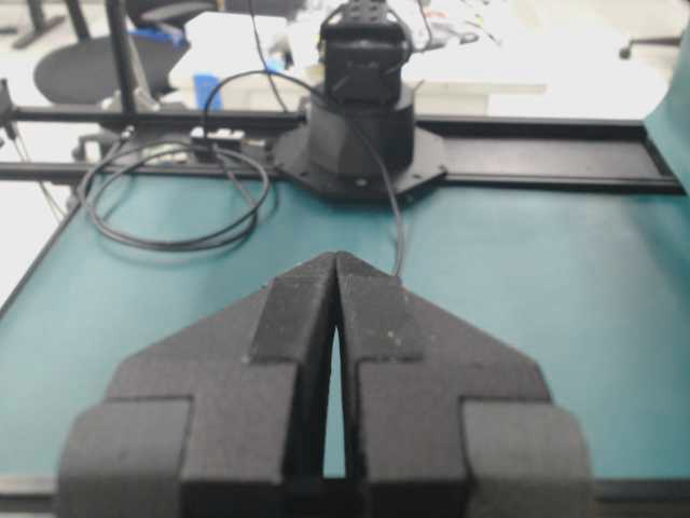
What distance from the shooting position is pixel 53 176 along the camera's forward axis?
0.61 metres

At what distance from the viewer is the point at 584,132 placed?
64.9 cm
